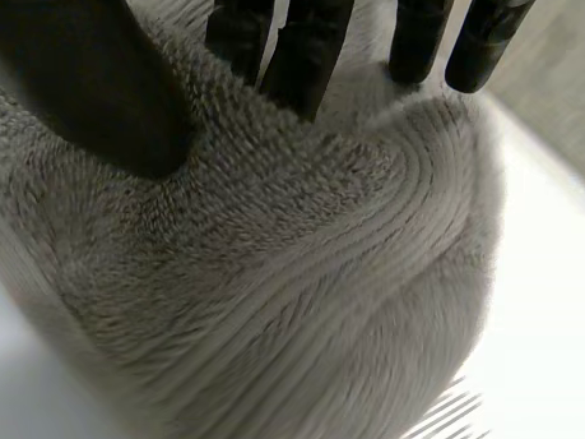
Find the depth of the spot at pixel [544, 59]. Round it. about 26 in
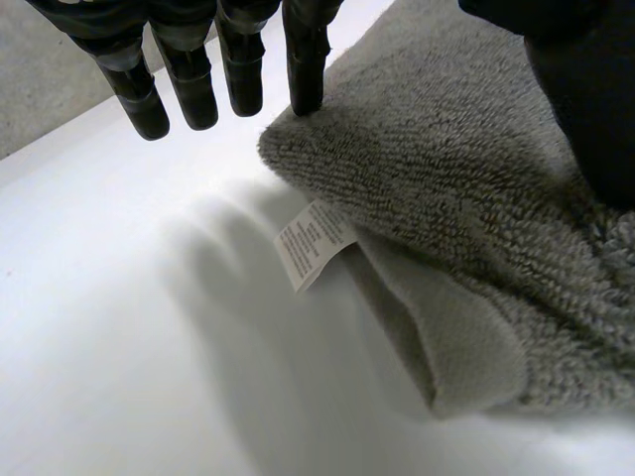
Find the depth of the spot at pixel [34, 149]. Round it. about 20 in
